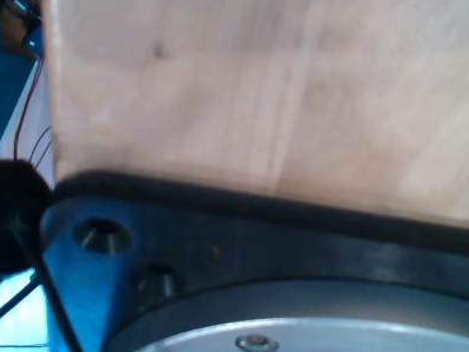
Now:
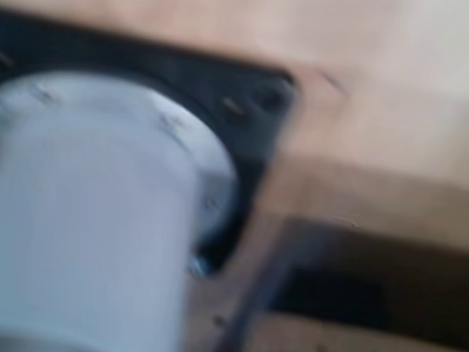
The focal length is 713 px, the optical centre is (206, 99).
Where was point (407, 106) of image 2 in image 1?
out of view
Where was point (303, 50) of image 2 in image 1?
out of view
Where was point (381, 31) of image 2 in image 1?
out of view
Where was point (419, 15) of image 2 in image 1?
out of view
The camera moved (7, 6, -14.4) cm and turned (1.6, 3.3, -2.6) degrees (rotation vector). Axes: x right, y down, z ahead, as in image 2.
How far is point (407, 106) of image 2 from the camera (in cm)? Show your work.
In image 1: out of view, so can't triangulate
Depth ≈ 30.4 cm
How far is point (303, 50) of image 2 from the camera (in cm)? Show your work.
In image 1: out of view, so can't triangulate
Depth ≈ 29.0 cm
